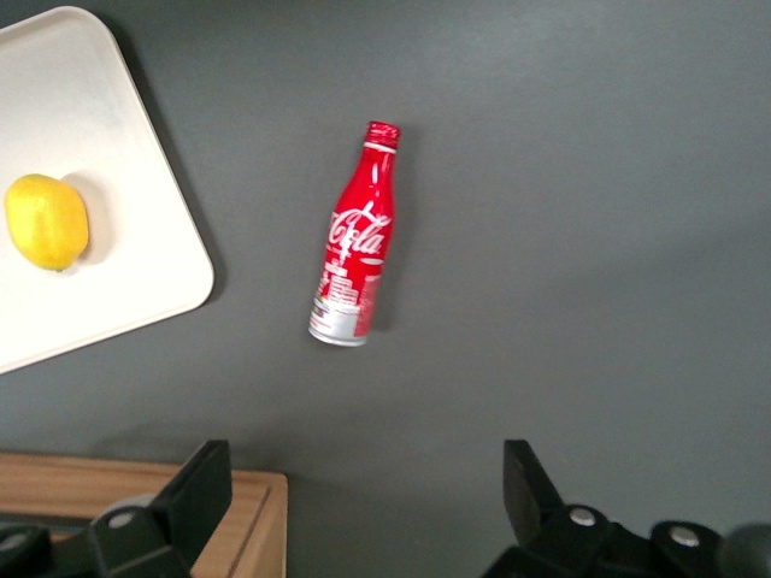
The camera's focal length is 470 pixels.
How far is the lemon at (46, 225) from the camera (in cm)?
39.8
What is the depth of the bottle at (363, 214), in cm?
38.4
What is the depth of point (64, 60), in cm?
39.4
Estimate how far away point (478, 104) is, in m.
0.398
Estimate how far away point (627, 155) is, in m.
0.406
